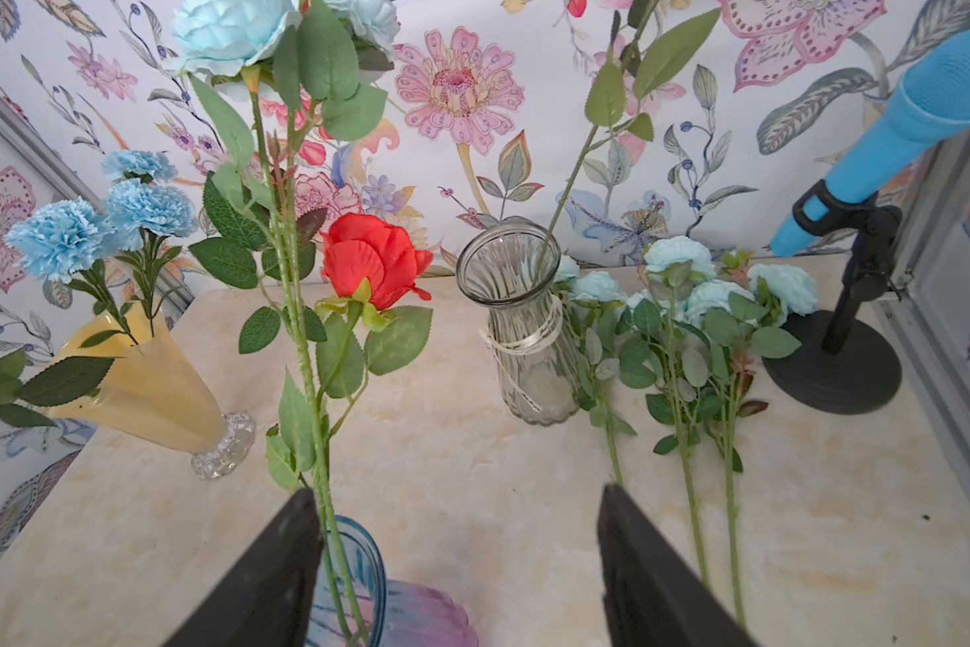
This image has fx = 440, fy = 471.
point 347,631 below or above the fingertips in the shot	below
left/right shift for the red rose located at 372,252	2 inches to the left
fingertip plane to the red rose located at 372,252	8 inches
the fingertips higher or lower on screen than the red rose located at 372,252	lower
